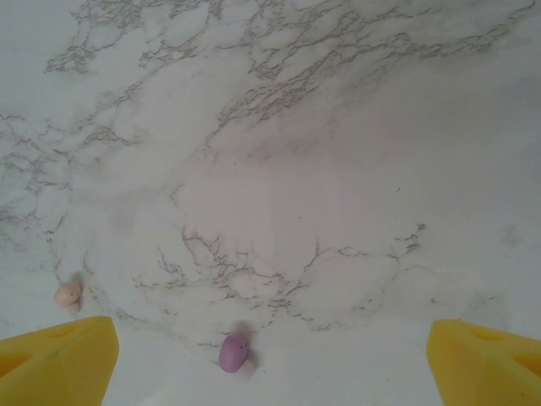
1. With the pink earbud @ [68, 293] as reference, answer right or left: where is the purple earbud @ [234, 352] in the image?
right
2. After a forward step of 0.2 metres, would the gripper's fingertips sit beyond the purple earbud @ [234, 352]? Reply YES or NO.
YES
